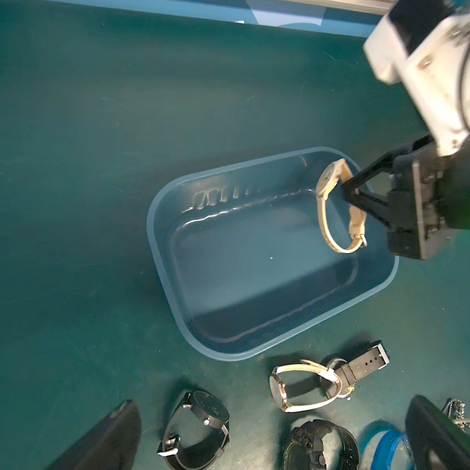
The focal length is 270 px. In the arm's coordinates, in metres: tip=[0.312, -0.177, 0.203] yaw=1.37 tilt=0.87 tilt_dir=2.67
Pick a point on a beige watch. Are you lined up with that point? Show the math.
Beige watch: at (338, 173)
Where the gripper would land if lowered straight down: (217, 367)
Offset right in the picture ≈ 0.084 m
Offset up in the picture ≈ 0.153 m
Picture right, in the arm's axes = (cos(yaw), sin(yaw)) = (cos(1.37), sin(1.37)) = (0.199, 0.980)
Picture up, in the arm's axes = (-sin(yaw), cos(yaw)) = (-0.980, 0.199)
Move = offset right * picture right + offset up * picture up = 0.084 * (0.199, 0.980) + 0.153 * (-0.980, 0.199) = (-0.133, 0.113) m
Target = tip + move = (0.312, -0.177) + (-0.133, 0.113) = (0.179, -0.064) m
Length of the move = sqrt((-0.133)^2 + 0.113^2) = 0.175 m
Lined up (within 0.02 m)? 0.175 >= 0.02, so no
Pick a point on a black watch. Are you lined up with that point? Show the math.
Black watch: at (196, 455)
Where the gripper would land if lowered straight down: (217, 367)
Offset right in the picture ≈ -0.013 m
Offset up in the picture ≈ -0.066 m
Picture right, in the arm's axes = (cos(yaw), sin(yaw)) = (cos(1.37), sin(1.37)) = (0.199, 0.980)
Picture up, in the arm's axes = (-sin(yaw), cos(yaw)) = (-0.980, 0.199)
Move = offset right * picture right + offset up * picture up = -0.013 * (0.199, 0.980) + (-0.066) * (-0.980, 0.199) = (0.062, -0.026) m
Target = tip + move = (0.312, -0.177) + (0.062, -0.026) = (0.374, -0.203) m
Length of the move = sqrt(0.062^2 + (-0.026)^2) = 0.067 m
Lined up (within 0.02 m)? 0.067 >= 0.02, so no
